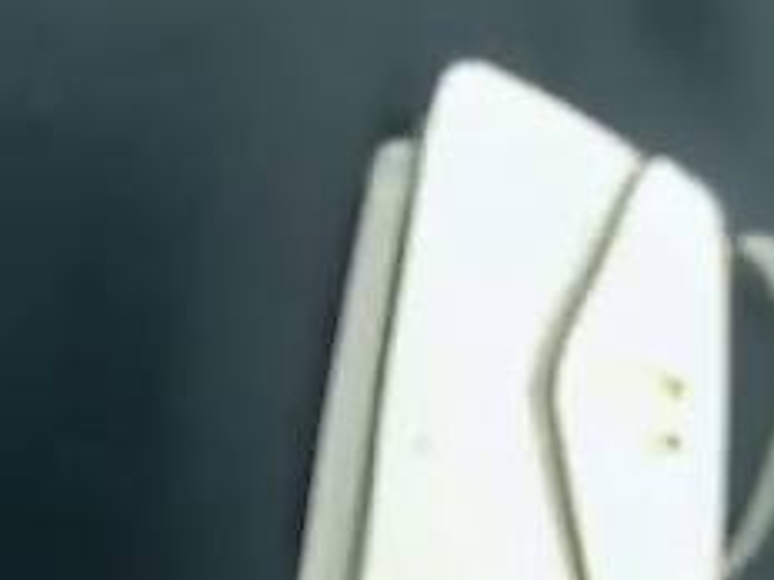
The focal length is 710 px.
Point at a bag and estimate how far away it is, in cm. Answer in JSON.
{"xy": [528, 448], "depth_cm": 19.7}
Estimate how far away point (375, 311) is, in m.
0.242
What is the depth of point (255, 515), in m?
0.218
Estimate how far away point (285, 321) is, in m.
0.237
